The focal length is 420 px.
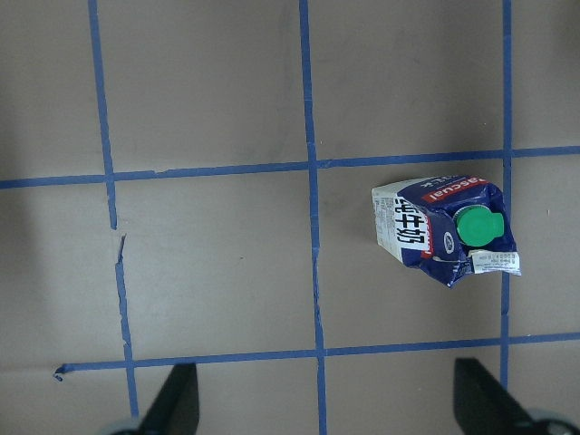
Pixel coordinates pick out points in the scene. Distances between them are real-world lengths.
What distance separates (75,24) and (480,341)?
24.50 inches

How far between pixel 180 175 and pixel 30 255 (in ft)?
0.696

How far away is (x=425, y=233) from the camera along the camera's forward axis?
1.241 ft

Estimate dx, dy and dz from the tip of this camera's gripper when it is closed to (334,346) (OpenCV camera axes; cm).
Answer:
(4.3, 10.7, 37.8)

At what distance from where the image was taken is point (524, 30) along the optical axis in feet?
1.600

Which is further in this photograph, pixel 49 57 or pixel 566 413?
pixel 566 413

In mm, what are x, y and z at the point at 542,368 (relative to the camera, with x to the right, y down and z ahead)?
(327, 197, 547)

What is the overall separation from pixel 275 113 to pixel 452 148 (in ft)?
0.710

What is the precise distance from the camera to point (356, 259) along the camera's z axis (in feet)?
1.716

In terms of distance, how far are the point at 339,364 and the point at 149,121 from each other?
0.382 meters

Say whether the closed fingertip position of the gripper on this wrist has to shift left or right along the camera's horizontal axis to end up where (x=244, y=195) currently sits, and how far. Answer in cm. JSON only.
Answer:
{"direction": "left", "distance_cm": 6.9}

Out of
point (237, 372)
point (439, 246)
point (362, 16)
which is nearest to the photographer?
point (439, 246)

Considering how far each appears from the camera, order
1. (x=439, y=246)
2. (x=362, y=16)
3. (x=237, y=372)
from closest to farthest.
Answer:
(x=439, y=246)
(x=362, y=16)
(x=237, y=372)

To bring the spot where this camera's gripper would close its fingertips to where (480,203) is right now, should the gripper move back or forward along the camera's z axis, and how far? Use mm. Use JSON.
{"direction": "forward", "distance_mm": 174}

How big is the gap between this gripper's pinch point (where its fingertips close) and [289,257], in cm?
36.2

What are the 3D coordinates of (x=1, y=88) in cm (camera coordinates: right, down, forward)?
(-33.9, -15.1, 48.8)

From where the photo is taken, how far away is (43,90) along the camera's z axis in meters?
0.489

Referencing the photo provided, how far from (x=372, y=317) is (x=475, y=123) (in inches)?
10.52

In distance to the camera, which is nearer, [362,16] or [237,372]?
[362,16]

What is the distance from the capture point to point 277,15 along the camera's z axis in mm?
482

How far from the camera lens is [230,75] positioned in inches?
19.30

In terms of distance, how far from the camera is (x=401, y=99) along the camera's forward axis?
0.497m

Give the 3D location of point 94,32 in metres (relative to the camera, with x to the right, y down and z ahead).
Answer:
(-0.226, -0.212, 0.481)

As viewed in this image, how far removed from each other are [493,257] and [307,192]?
23.9 cm

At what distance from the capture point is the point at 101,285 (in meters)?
0.523

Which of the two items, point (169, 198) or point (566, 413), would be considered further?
point (566, 413)

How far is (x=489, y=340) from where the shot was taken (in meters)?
0.541
